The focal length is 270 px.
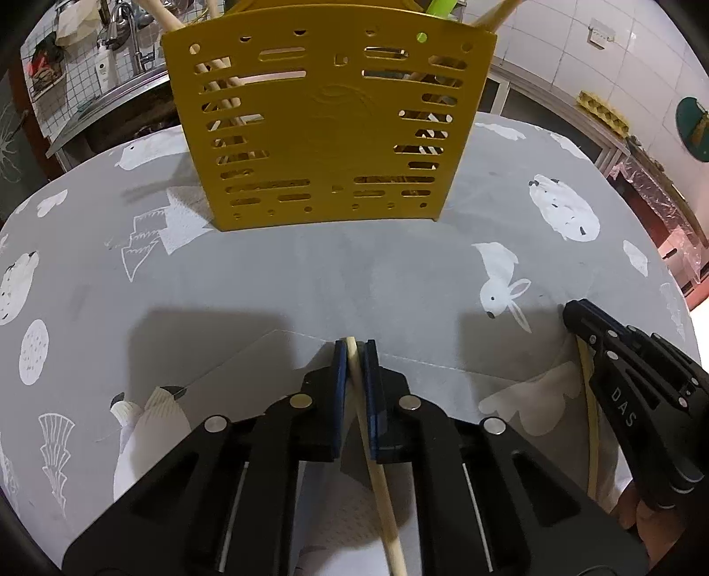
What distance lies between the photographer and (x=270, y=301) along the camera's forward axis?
13.8 centimetres

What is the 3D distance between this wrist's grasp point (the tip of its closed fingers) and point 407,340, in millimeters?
27

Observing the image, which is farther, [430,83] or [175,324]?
[175,324]

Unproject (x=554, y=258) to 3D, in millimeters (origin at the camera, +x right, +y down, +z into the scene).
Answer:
(154, -18, 170)

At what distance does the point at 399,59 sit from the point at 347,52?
0.078 feet

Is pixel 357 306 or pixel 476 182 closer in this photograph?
pixel 357 306

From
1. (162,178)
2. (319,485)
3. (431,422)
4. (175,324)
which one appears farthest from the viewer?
(162,178)

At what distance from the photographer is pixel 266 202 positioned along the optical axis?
0.151m

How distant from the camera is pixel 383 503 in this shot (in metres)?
0.086

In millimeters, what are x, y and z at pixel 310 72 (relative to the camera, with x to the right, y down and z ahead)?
(-19, -90, 91)

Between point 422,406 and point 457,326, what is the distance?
0.076 meters

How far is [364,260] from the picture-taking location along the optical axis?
156 millimetres

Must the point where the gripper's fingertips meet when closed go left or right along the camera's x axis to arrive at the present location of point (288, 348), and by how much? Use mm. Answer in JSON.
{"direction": "left", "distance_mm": 31}

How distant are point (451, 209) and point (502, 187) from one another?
0.235 feet

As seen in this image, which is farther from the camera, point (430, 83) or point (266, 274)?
point (266, 274)

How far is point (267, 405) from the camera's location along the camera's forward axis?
110 mm

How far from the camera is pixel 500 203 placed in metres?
0.196

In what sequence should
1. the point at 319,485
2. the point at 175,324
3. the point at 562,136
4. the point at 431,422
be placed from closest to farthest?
the point at 431,422 → the point at 319,485 → the point at 175,324 → the point at 562,136

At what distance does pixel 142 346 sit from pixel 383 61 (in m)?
0.187

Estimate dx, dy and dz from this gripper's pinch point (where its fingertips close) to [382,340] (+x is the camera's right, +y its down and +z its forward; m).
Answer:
(0.014, -0.006, 0.001)

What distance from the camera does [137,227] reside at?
15.6cm

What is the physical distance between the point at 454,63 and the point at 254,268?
15.2cm

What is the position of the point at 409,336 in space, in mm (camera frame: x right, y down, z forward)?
(27, 27, 133)

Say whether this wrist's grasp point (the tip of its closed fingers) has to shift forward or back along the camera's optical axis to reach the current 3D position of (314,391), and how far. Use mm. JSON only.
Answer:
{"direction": "back", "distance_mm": 48}

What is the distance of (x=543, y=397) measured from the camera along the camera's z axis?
11.7cm

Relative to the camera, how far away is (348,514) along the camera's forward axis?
0.086 metres

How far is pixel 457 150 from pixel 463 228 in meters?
0.058
